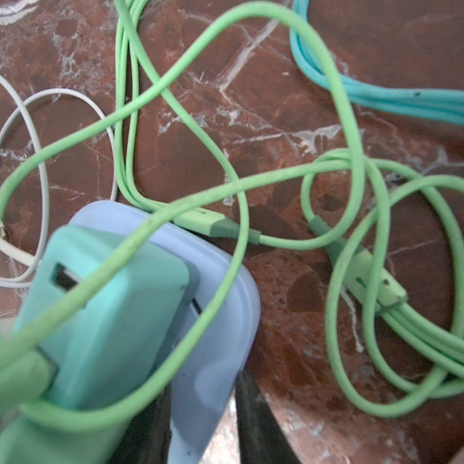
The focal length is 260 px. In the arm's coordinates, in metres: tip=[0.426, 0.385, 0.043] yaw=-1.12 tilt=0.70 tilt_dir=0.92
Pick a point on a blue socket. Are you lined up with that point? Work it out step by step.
Blue socket: at (224, 325)
Spot straight below the gripper: (197, 383)
Offset right in the picture ≈ 0.011 m
Offset up in the picture ≈ 0.019 m
Picture right, in the arm's axes = (cos(yaw), sin(yaw)) = (cos(-1.12), sin(-1.12)) = (0.436, -0.900)
Picture up, in the arm's axes = (-sin(yaw), cos(yaw)) = (0.900, 0.436)
Move = offset right × picture right + offset up × picture up = 0.011 × (0.436, -0.900) + 0.019 × (0.900, 0.436) = (0.022, -0.002) m
Goal = tip + move = (0.426, 0.385) + (0.022, -0.002) = (0.448, 0.383) m
Length of the move = √(0.022² + (-0.002)²) = 0.022 m
Lined up (within 0.02 m)? 0.022 ≥ 0.02, so no
